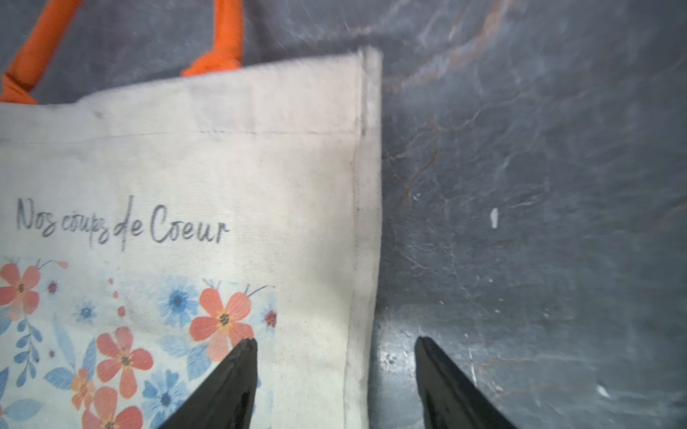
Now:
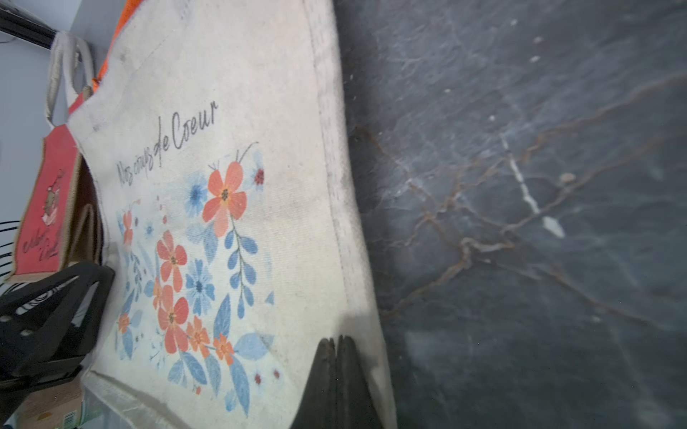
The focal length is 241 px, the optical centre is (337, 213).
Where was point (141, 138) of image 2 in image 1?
[95, 204]
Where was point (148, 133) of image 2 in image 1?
[107, 203]
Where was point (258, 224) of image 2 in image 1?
[265, 364]
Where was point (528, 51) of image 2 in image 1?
[495, 305]
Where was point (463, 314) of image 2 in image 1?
out of view
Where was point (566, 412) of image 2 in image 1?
out of view
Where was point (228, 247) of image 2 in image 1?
hidden
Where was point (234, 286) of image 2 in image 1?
hidden
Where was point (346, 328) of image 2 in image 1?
out of view
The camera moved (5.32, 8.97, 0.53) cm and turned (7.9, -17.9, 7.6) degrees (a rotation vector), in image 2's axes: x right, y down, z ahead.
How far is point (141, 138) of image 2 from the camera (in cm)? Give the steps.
Match in image 1: (95, 204)
Lens distortion: small
Corrected for the turn = (95, 204) rotated by (-7.9, 17.9, -7.6) degrees = (214, 257)
Disparity in y = 257 - 138 = 119 px
Pixels from centre = 257 - 213 = 44 px
Depth = (focal length · move down - pixels from centre · move ahead) / disparity = (241 · 8.97 - 44 · 0.53) / 119 = (2161.77 - 23.32) / 119 = 2138.45 / 119 = 18.0 cm
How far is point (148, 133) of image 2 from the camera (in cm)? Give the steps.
Match in image 1: (107, 203)
Lens distortion: small
Corrected for the turn = (107, 203) rotated by (-7.9, 17.9, -7.6) degrees = (222, 256)
Disparity in y = 256 - 133 = 123 px
Pixels from centre = 256 - 213 = 43 px
Depth = (focal length · move down - pixels from centre · move ahead) / disparity = (241 · 8.97 - 43 · 0.53) / 123 = (2161.77 - 22.79) / 123 = 2138.98 / 123 = 17.4 cm
